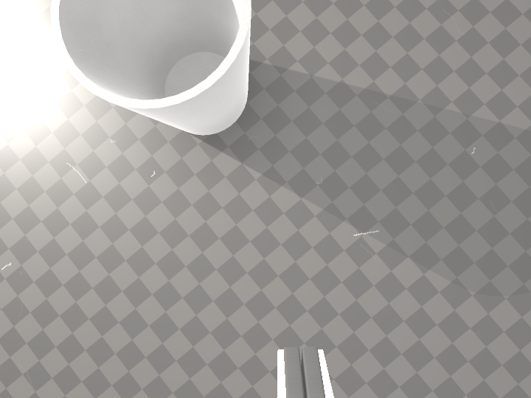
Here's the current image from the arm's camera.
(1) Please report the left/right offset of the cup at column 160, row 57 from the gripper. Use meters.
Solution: It comes to 0.065 m to the left.
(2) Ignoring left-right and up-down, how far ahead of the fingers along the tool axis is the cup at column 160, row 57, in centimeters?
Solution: 12.4 cm ahead.
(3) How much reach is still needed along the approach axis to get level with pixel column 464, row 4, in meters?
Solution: Something like 0.146 m.
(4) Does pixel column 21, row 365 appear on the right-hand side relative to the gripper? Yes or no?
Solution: no
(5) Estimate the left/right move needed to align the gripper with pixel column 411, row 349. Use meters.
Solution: Looks like 0.065 m to the right.
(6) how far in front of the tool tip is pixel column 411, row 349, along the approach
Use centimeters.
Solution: 6.2 cm from the fingertips.
